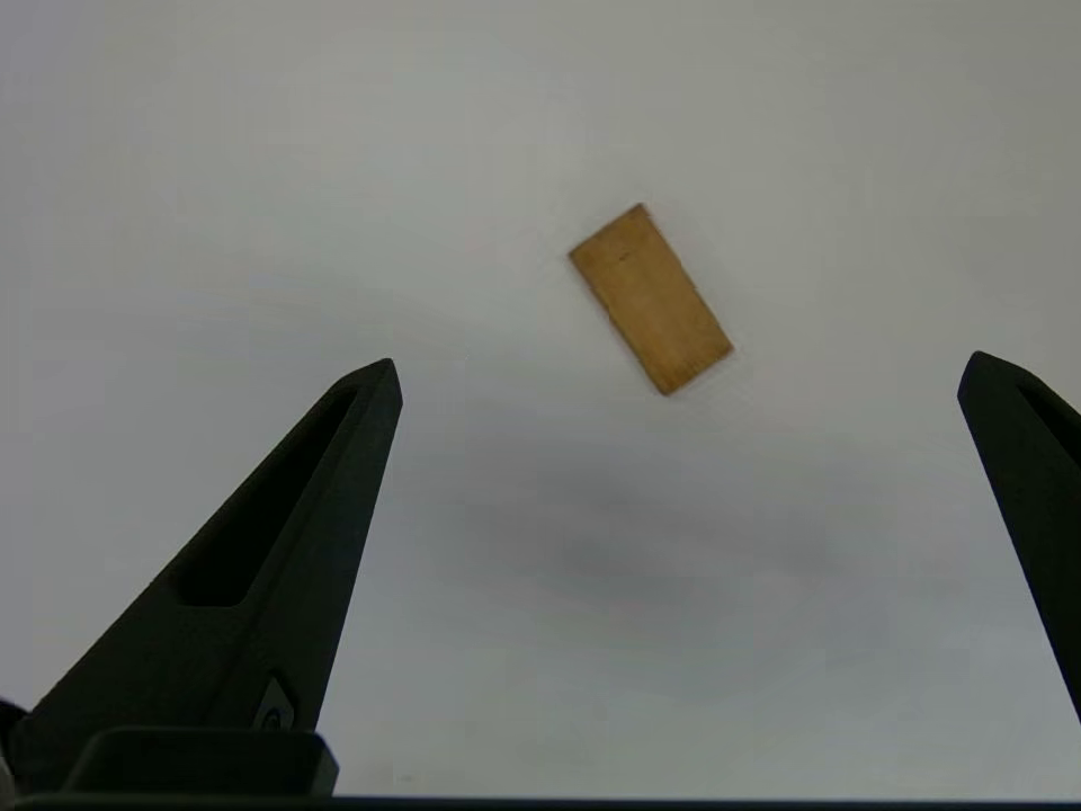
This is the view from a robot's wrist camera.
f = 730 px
Looking at the flat rectangular bar, how wide is it?
roughly 3.4 centimeters
Quick one: depth of the flat rectangular bar?
roughly 27.0 centimeters
Compute the real length of the flat rectangular bar.
roughly 6.5 centimeters
